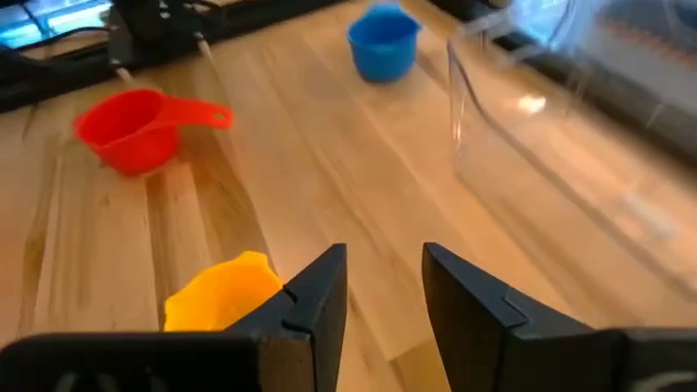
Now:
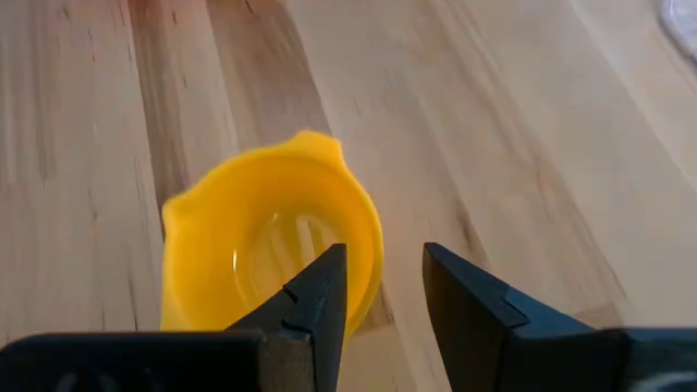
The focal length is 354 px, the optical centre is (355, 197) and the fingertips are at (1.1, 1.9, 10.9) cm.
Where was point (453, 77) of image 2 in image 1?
[342, 214]
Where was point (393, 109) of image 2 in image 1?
[307, 236]
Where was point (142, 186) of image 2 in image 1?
[148, 306]
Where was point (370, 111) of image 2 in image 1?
[293, 238]
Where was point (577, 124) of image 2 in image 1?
[415, 232]
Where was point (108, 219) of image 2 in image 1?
[123, 325]
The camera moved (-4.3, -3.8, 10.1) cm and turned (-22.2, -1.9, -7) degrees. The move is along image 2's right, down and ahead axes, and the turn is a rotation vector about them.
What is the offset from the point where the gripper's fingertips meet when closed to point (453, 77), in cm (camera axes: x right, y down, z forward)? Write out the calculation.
In image 1: (342, 214)
Lens distortion: small
With the camera's turn undone = (342, 214) rotated by (22.2, 1.9, 7) degrees = (360, 71)
Disparity in x = 360 - 453 = -93 px
Pixels from centre = 360 - 355 = 5 px
Depth = (focal length * move right - pixels from centre * move ahead) / disparity = (354 * (-4.3) - 5 * 10.1) / (-93) = (-1522.2 - 50.5) / (-93) = -1572.7 / (-93) = 16.9 cm
Right of the camera = (x - centre x) * depth / focal length = (453 - 355) * 16.9 / 354 = 4.7 cm
Down from the camera = (y - centre y) * depth / focal length = (77 - 197) * 16.9 / 354 = -5.7 cm
Offset = (right, down, depth) - fingertips = (4.7, -5.7, 16.9) - (1.1, 1.9, 10.9) = (3.6, -7.6, 6.0) cm
Is that point where the fingertips would close? no
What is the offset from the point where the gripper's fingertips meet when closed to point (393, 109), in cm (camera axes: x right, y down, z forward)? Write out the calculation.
In image 1: (307, 236)
Lens distortion: small
With the camera's turn undone = (307, 236) rotated by (22.2, 1.9, 7) degrees = (322, 91)
Disparity in x = 322 - 393 = -71 px
Pixels from centre = 322 - 355 = -33 px
Depth = (focal length * move right - pixels from centre * move ahead) / disparity = (354 * (-4.3) - (-33) * 10.1) / (-71) = (-1522.2 - (-333.3)) / (-71) = -1188.9 / (-71) = 16.7 cm
Right of the camera = (x - centre x) * depth / focal length = (393 - 355) * 16.7 / 354 = 1.8 cm
Down from the camera = (y - centre y) * depth / focal length = (109 - 197) * 16.7 / 354 = -4.2 cm
Offset = (right, down, depth) - fingertips = (1.8, -4.2, 16.7) - (1.1, 1.9, 10.9) = (0.7, -6.1, 5.8) cm
Is that point where the fingertips would close? no
